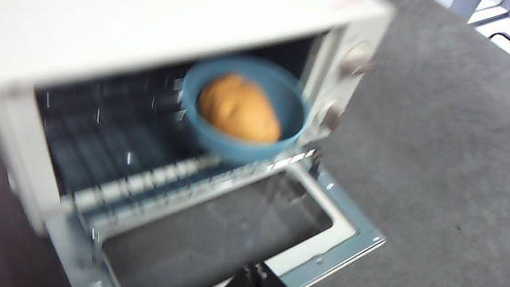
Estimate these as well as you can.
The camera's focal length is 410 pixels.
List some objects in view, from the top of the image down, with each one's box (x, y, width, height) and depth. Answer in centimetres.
- blue bowl: [181, 56, 126, 108], 42.4 cm
- orange bread roll: [198, 74, 83, 69], 37.9 cm

